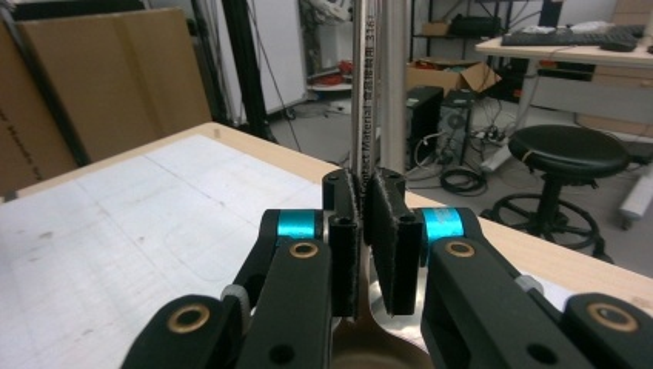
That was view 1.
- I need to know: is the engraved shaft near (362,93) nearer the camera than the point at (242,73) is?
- Yes
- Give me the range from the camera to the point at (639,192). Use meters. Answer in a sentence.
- It's 1.39 meters away.
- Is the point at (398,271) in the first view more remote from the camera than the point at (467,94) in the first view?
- No
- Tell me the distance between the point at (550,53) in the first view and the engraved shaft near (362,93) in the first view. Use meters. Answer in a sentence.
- The distance is about 1.44 meters.
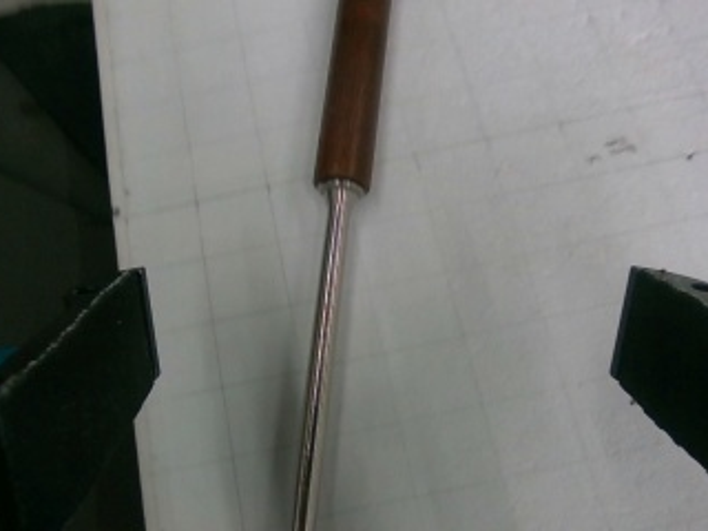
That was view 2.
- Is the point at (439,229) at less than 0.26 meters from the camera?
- Yes
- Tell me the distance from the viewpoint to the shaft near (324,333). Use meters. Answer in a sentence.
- I'd estimate 0.14 meters.
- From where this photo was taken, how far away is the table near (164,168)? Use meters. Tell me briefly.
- Roughly 0.15 meters from the viewpoint.
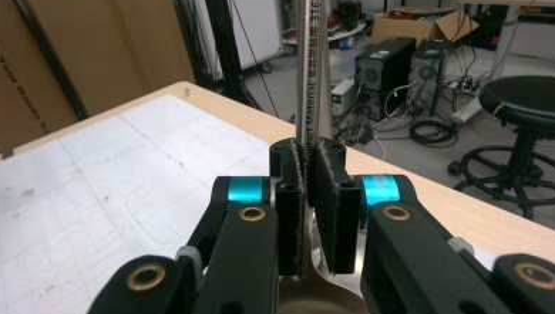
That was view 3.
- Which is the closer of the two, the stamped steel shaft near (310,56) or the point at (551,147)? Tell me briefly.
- The stamped steel shaft near (310,56), I think.
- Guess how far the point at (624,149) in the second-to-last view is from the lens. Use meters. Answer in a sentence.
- It's roughly 0.15 meters from the lens.
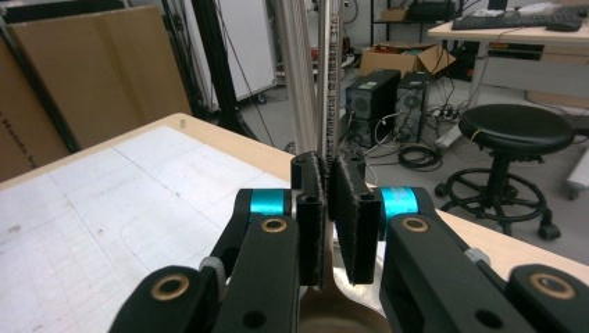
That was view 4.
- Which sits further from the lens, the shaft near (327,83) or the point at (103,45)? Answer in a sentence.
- I'd go with the point at (103,45).
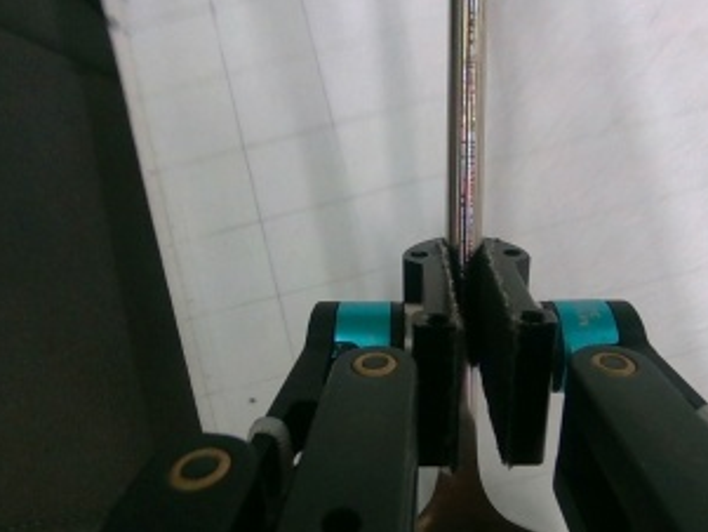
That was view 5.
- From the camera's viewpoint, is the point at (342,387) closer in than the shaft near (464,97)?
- Yes
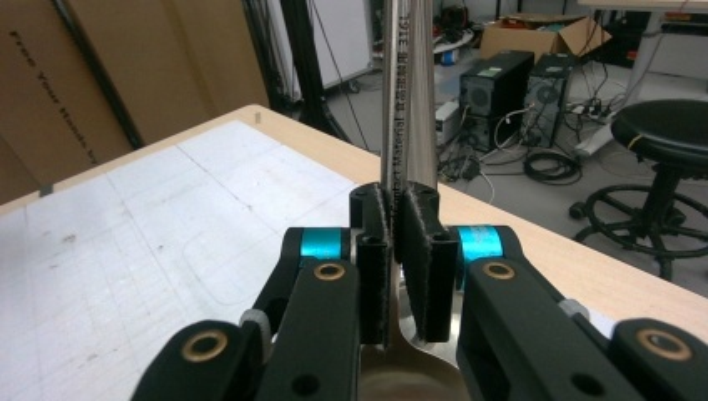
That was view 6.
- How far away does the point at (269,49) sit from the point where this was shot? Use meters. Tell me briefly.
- About 2.12 meters from the camera.
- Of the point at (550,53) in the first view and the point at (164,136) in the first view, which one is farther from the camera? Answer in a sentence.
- That's the point at (164,136) in the first view.
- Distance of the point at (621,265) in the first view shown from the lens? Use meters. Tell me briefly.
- 1.17 meters from the camera.
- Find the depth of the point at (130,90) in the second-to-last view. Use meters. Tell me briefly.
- Estimated at 0.14 meters.
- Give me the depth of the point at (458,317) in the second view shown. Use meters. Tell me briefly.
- Approximately 0.14 meters.
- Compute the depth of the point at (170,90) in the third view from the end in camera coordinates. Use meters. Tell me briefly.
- Maybe 2.09 meters.
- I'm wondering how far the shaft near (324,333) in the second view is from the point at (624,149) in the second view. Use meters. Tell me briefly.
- 0.11 meters or so.
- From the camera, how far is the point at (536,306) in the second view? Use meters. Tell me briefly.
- Maybe 0.14 meters.
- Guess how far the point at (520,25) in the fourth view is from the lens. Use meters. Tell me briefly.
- 1.18 meters from the camera.
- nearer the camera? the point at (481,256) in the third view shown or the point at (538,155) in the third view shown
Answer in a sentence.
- Pretty sure it's the point at (481,256) in the third view shown.
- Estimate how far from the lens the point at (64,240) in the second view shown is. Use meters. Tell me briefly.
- Close to 0.19 meters.
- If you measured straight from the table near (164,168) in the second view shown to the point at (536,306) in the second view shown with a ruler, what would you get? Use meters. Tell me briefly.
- Just about 0.12 meters.
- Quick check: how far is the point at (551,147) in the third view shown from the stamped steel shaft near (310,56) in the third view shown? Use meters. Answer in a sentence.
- I'd say 1.82 meters.
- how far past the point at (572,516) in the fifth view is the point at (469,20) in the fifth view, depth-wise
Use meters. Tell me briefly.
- 0.02 meters.
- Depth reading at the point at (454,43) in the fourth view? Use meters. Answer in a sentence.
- It's about 2.85 meters away.
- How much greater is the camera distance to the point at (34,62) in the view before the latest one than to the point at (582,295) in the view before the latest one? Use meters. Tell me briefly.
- Approximately 0.06 meters.
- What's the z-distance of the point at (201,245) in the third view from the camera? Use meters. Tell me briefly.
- Around 0.07 meters.
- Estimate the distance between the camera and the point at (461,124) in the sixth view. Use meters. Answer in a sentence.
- It's roughly 1.76 meters from the lens.
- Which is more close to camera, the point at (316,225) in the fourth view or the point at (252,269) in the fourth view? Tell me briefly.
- The point at (252,269) in the fourth view, I think.
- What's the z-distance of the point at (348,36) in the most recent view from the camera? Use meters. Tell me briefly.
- About 2.48 meters from the camera.
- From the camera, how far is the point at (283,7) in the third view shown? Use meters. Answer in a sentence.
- That's 3.01 meters.
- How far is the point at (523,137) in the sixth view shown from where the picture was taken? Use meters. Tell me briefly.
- Estimated at 1.70 meters.
